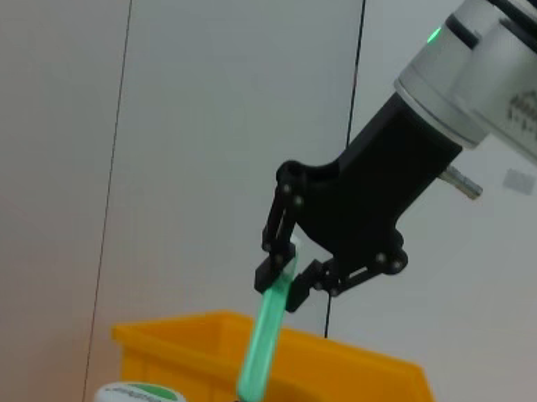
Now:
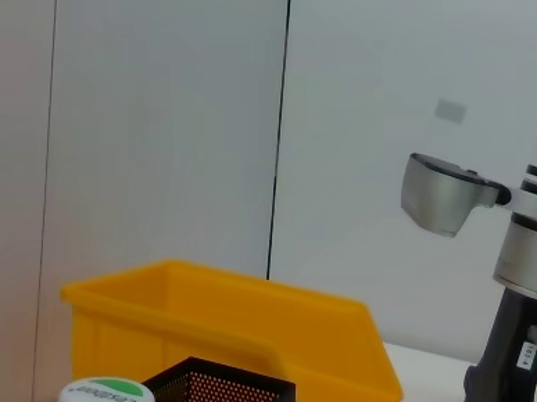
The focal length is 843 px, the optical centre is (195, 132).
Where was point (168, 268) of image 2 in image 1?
[221, 318]
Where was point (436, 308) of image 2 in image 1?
[500, 387]
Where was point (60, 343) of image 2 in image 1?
hidden
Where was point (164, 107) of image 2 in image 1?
[226, 159]
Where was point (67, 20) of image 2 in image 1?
[136, 66]
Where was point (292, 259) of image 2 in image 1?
[350, 327]
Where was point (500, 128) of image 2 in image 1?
out of view
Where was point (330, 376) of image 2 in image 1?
out of view
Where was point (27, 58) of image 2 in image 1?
[95, 100]
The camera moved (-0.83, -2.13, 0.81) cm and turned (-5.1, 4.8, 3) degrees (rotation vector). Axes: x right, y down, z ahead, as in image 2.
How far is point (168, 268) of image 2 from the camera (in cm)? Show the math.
In image 1: (221, 318)
Lens distortion: small
Without the rotation = (221, 318) rotated by (5.1, -4.8, -3) degrees = (158, 241)
Parallax in y = 241 − 268 = -27 px
Pixels from centre = 241 − 132 = 109 px
Depth = (focal length × move down − pixels from centre × move ahead) / parallax = (843 × (-2.13) − 109 × 0.81) / (-27) = (-1795.59 − 88.29) / (-27) = -1883.88 / (-27) = 69.8 cm
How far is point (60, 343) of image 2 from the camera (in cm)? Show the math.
In image 1: hidden, so can't triangulate
Depth by eye ≈ 69.6 cm
